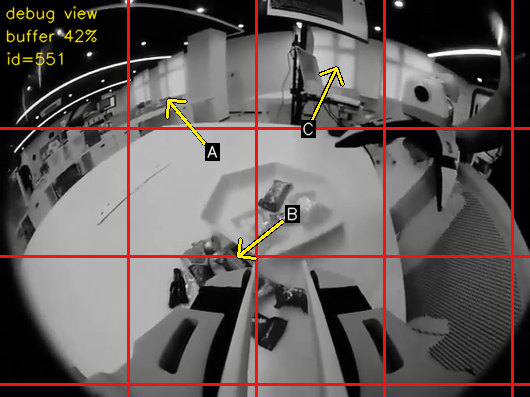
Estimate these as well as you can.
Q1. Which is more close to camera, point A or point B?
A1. point B

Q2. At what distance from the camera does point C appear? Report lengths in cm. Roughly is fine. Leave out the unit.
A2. 330

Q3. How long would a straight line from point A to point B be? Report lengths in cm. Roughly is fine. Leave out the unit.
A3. 492

